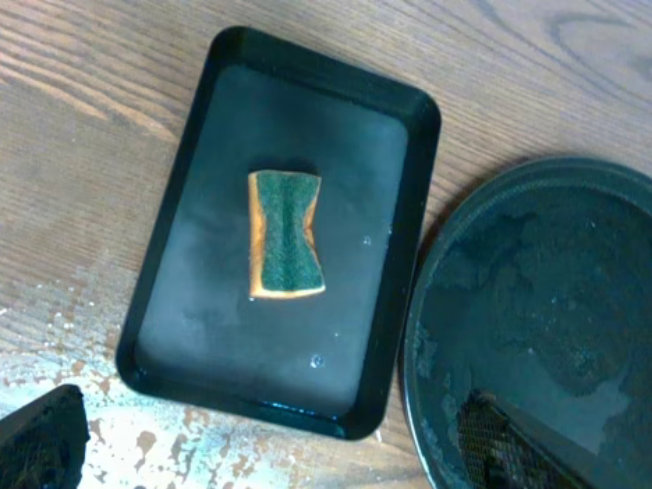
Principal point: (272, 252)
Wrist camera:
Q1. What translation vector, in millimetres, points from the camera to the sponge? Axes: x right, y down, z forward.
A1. [7, 13, 322]

